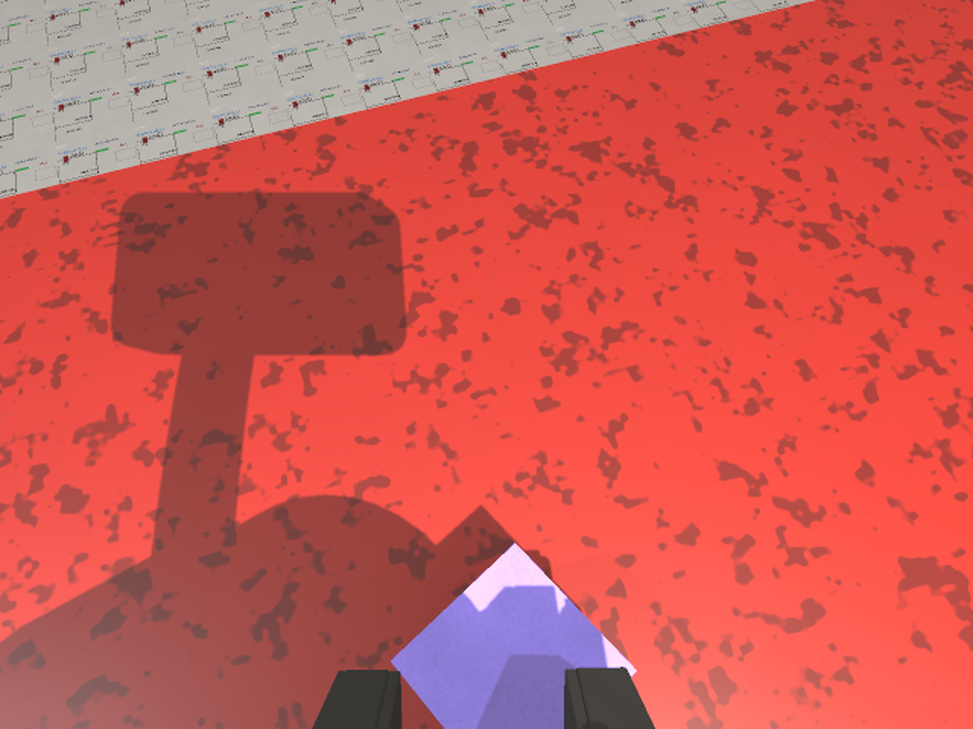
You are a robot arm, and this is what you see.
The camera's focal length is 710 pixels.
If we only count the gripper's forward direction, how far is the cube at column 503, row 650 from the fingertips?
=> 0.038 m.
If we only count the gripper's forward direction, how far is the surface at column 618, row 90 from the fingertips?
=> 0.215 m.
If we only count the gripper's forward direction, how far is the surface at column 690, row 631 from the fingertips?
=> 0.077 m.
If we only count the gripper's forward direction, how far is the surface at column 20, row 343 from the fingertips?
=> 0.139 m.
